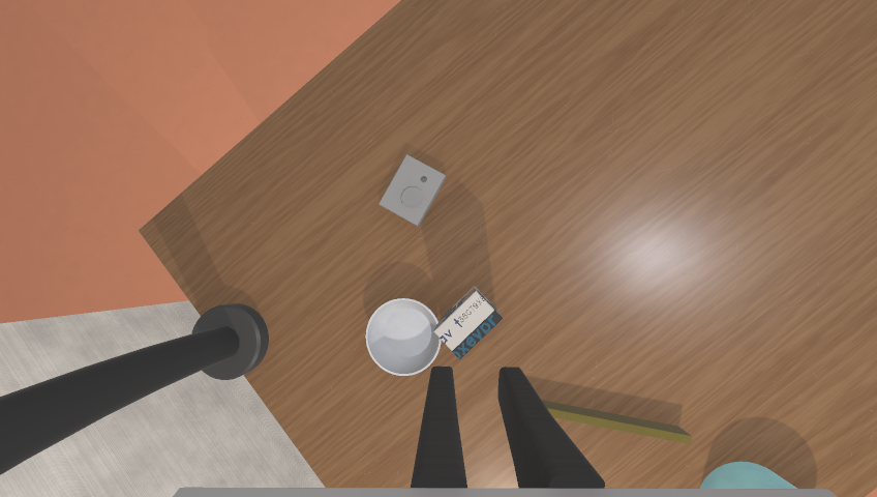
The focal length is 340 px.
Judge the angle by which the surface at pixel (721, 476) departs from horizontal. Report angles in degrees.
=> 90
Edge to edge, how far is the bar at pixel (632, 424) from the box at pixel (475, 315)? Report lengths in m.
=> 0.078
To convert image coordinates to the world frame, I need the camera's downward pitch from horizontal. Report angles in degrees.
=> 84
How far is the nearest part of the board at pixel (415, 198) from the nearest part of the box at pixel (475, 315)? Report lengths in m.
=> 0.098
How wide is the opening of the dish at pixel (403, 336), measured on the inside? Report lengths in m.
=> 0.081
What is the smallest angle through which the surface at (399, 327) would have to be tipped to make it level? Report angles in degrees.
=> 0
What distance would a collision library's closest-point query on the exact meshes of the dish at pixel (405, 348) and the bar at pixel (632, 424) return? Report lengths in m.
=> 0.092
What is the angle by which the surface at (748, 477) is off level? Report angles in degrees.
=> 90
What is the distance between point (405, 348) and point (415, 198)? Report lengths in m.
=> 0.179
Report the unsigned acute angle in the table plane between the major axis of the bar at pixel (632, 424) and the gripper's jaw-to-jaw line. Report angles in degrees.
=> 8
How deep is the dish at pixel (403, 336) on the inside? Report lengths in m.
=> 0.027
